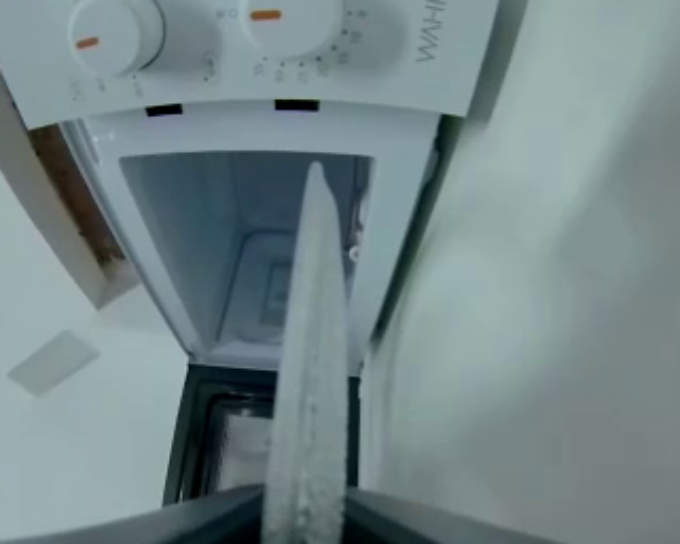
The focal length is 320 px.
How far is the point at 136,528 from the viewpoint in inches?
1.96

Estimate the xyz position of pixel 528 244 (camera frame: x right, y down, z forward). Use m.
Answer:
(0.079, -0.013, 0.127)

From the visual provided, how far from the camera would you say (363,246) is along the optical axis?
251mm

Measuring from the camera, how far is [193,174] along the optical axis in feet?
1.079

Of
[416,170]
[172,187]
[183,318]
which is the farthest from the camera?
[183,318]

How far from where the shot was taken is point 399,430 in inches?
10.27

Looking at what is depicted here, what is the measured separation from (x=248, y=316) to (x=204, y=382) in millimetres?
122

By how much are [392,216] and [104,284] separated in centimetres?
82.9

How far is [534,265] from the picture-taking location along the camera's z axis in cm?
12.2

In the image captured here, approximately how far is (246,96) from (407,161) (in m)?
0.101

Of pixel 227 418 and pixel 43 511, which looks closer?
pixel 227 418

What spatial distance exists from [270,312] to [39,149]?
0.634 meters

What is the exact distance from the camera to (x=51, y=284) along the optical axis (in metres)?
0.598

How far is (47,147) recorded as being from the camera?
1.669 feet

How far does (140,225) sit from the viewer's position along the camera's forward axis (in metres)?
0.228

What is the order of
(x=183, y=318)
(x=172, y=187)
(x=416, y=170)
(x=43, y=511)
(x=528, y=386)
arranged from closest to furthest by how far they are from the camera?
(x=528, y=386)
(x=416, y=170)
(x=172, y=187)
(x=183, y=318)
(x=43, y=511)

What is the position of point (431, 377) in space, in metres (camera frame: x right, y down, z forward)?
(0.065, 0.073, 0.213)

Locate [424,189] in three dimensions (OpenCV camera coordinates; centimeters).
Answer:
(6.5, -6.4, 24.5)

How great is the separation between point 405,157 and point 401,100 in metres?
0.055

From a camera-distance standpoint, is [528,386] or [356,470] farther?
[356,470]

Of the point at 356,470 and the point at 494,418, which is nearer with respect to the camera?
the point at 494,418

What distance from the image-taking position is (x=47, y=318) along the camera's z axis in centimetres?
65.2

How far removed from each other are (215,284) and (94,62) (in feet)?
1.135
